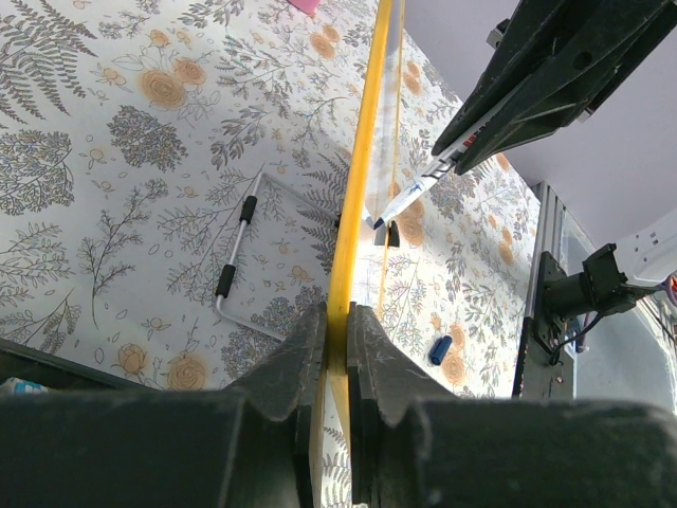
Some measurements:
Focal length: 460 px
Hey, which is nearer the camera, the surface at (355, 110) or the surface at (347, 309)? Checking the surface at (355, 110) against the surface at (347, 309), the one with less depth is the surface at (347, 309).
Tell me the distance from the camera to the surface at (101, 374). The distance between the camera and the surface at (101, 374) comes out to 24.5 cm.
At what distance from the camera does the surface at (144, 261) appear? The camera sees the surface at (144, 261) at a depth of 33.6 cm.
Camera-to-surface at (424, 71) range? From the viewpoint of this photo, the surface at (424, 71) is 76.0 cm away.
